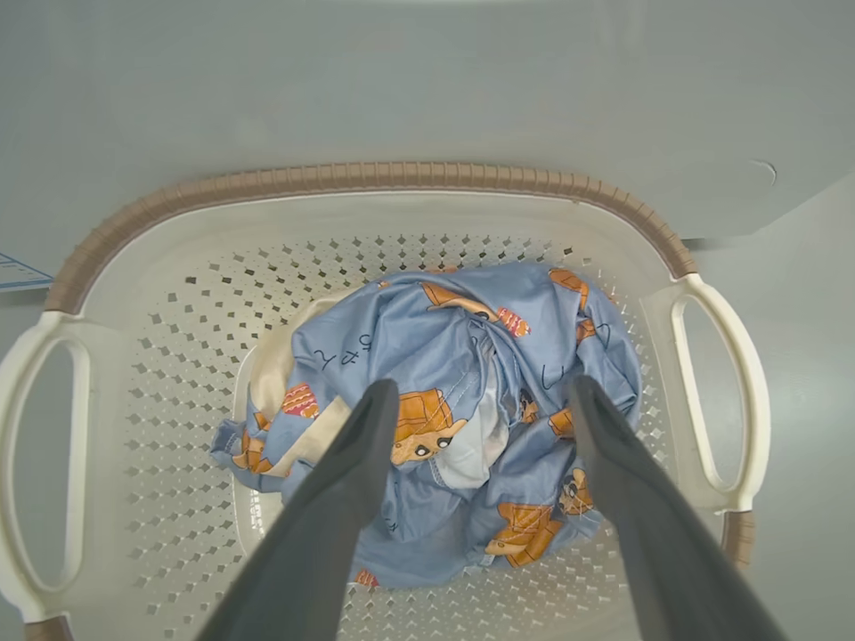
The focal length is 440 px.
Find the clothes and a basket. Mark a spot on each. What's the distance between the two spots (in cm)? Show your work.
Clothes: pixel (449, 329), depth ≈ 24.1 cm
Basket: pixel (370, 174), depth ≈ 20.2 cm
Gap across the image ≈ 8.1 cm
Depth gap = 24.1 - 20.2 = 3.9 cm
Distance = sqrt(gap across the image^2 + depth gap^2) = sqrt(8.1^2 + 3.9^2) = 9.0 cm
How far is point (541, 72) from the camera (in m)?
0.16
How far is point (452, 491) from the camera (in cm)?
27.8
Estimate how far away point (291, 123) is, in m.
0.16
